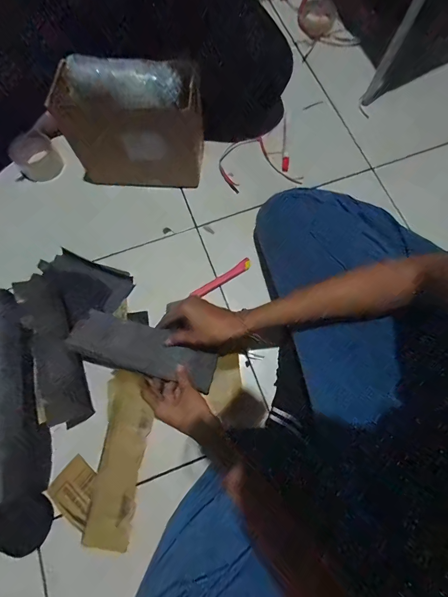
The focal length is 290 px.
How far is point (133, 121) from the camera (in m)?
0.486
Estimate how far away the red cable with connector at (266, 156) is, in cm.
62.7
